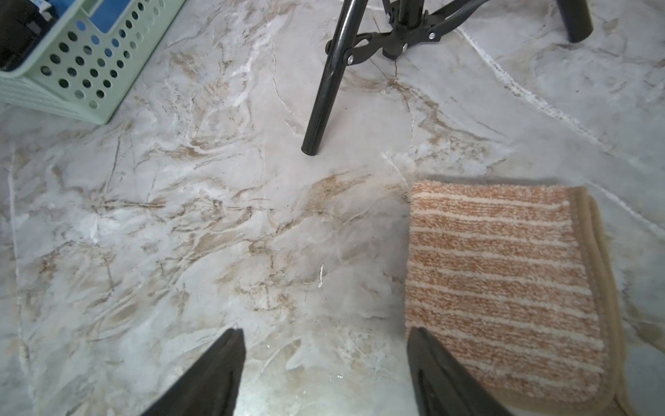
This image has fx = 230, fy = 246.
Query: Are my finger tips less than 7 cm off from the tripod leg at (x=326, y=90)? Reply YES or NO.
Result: NO.
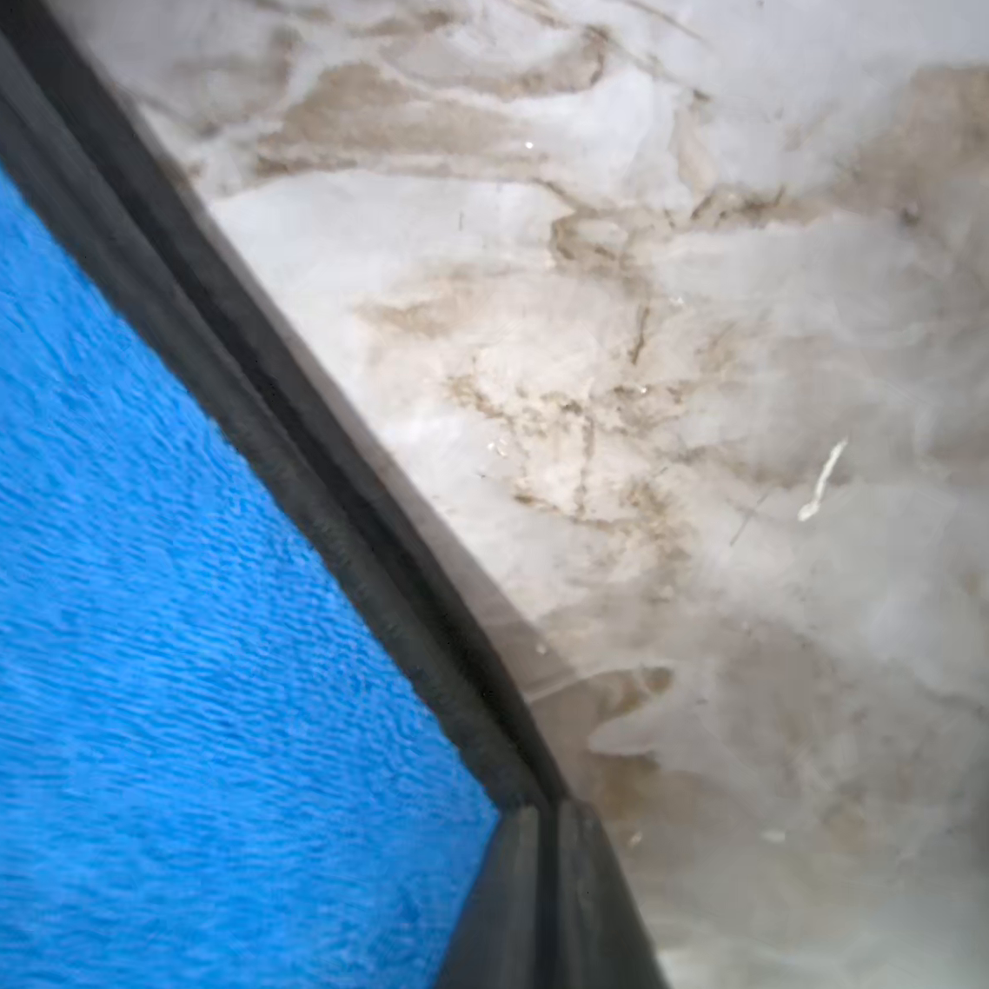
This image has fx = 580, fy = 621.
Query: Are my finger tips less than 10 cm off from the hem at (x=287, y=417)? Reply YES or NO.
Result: YES.
